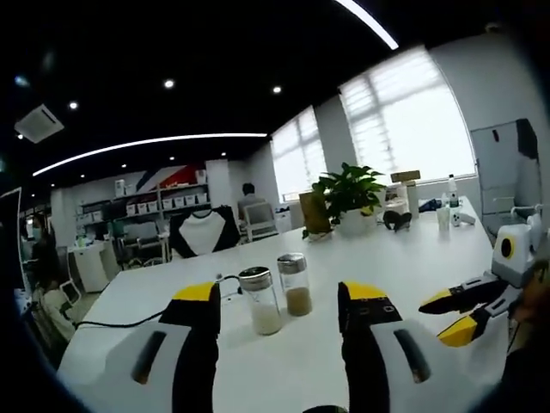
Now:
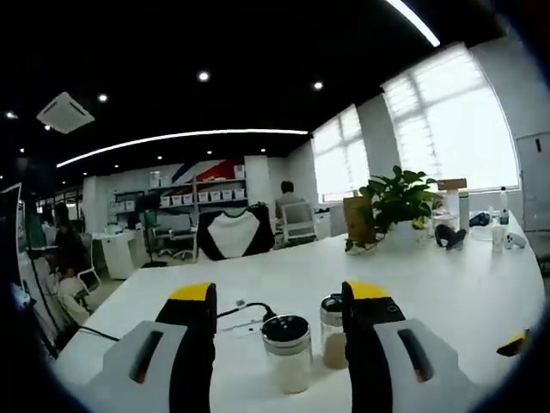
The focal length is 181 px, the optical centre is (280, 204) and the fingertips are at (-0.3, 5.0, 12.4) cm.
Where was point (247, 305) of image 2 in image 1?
[224, 278]
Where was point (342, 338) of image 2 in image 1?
[301, 291]
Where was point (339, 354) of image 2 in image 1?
[300, 304]
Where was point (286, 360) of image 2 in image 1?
[257, 307]
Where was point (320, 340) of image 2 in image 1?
[282, 296]
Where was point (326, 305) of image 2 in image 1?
[282, 259]
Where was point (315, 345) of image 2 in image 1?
[279, 300]
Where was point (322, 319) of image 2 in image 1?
[279, 269]
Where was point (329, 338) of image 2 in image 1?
[289, 292]
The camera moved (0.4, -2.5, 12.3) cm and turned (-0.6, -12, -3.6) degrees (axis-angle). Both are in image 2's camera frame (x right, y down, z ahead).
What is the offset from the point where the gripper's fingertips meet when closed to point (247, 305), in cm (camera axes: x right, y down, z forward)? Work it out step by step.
Same point in image 1: (224, 278)
Lens distortion: too large to triangulate
Depth: about 31.8 cm
Right of the camera: about -6.8 cm
Down from the camera: about 20.3 cm
From the fingertips = (right, down, depth) - fingertips = (-6.8, 20.3, 31.8) - (-0.3, 5.0, 12.4) = (-6.5, 15.3, 19.4) cm
Would the fingertips close on that exact spot? no
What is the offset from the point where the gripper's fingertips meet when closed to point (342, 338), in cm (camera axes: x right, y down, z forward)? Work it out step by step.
Same point in image 1: (301, 291)
Lens distortion: too large to triangulate
Depth: about 17.5 cm
Right of the camera: about 7.9 cm
Down from the camera: about 17.1 cm
From the fingertips = (right, down, depth) - fingertips = (7.9, 17.1, 17.5) - (-0.3, 5.0, 12.4) = (8.2, 12.1, 5.1) cm
Would the fingertips close on that exact spot? no
